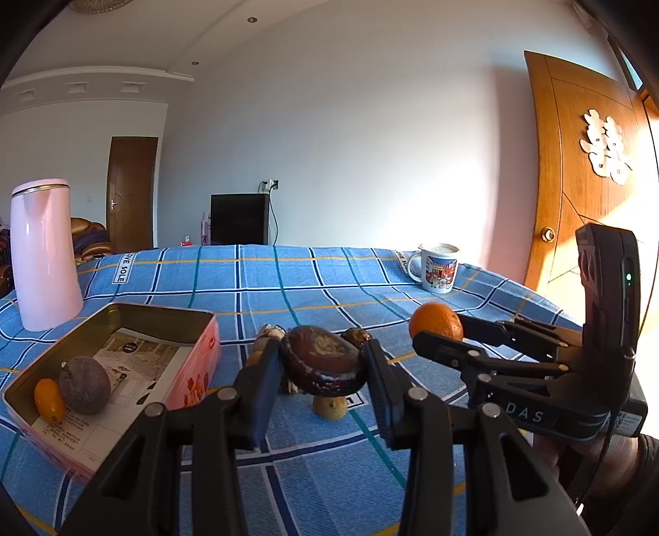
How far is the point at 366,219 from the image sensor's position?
4.612ft

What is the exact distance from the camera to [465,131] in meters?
0.94

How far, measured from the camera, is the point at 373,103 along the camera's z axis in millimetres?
1195

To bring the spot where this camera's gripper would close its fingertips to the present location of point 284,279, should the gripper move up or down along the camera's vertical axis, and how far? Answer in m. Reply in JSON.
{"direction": "up", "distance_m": 0.039}

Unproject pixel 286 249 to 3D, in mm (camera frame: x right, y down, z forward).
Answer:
(-75, -68, 522)

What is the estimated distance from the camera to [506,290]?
42.5 centimetres

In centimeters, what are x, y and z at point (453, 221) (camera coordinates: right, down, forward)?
(65.3, -30.2, 111.2)

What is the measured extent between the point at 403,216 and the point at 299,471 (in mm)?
1319

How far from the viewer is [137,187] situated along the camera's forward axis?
10.385ft

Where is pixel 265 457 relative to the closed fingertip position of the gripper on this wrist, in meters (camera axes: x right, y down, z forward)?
(-0.037, 0.082, 0.005)

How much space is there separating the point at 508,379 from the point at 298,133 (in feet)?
6.08

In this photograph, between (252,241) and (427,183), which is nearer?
(427,183)

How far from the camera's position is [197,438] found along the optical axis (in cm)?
5.4

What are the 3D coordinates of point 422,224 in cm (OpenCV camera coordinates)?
(52.2, -30.0, 121.9)

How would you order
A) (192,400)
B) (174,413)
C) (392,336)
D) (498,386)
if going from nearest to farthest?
(174,413) < (498,386) < (192,400) < (392,336)

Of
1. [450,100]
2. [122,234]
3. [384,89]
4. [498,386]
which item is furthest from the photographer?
[122,234]

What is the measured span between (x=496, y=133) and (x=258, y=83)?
78.07 inches

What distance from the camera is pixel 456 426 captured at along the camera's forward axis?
63 mm

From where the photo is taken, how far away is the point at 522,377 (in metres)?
0.09

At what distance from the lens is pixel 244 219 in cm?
179.1

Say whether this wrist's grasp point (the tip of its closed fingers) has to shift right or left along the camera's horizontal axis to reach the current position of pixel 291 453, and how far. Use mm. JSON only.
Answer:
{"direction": "left", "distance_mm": 20}

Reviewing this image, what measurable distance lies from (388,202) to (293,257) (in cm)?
97.9

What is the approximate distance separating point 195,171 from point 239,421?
125.58 inches

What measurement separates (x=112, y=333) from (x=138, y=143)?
14.882 ft

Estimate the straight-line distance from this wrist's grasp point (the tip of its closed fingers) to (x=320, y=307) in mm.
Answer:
263

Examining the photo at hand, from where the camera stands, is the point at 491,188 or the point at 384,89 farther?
the point at 384,89
